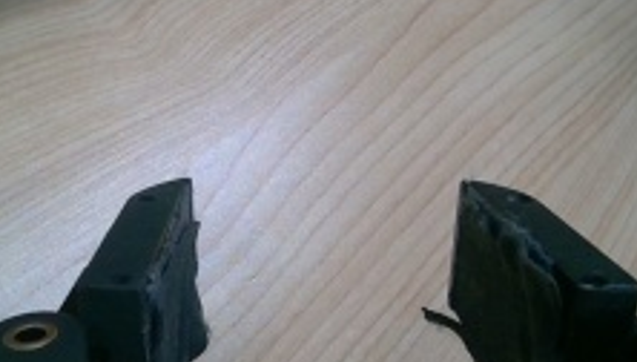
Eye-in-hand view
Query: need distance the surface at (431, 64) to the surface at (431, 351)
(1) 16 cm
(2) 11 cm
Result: (2) 11 cm
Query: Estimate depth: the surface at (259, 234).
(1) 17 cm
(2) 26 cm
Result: (1) 17 cm
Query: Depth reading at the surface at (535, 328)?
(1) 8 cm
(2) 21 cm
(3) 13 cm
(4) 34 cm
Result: (1) 8 cm
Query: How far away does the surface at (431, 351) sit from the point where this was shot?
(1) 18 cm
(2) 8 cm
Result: (1) 18 cm
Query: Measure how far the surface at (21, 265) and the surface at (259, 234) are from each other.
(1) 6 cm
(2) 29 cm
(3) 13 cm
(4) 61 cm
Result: (1) 6 cm
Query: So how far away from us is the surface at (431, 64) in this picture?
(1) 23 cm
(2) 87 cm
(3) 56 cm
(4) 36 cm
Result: (1) 23 cm
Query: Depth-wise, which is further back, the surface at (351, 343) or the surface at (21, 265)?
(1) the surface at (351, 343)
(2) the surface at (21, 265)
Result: (1) the surface at (351, 343)
